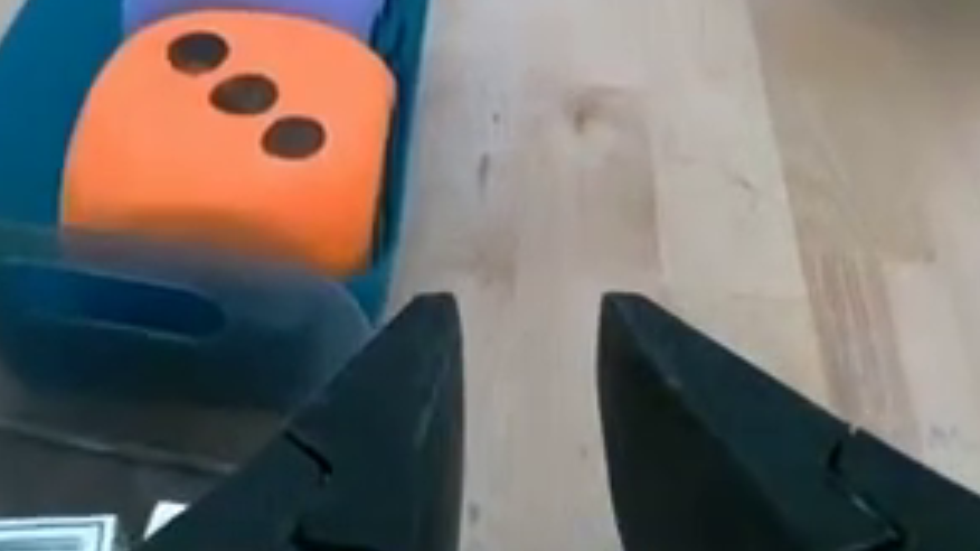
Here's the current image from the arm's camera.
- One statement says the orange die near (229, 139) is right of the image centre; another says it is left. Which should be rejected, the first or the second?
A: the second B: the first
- B
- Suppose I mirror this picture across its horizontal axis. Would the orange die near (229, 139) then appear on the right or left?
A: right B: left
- B
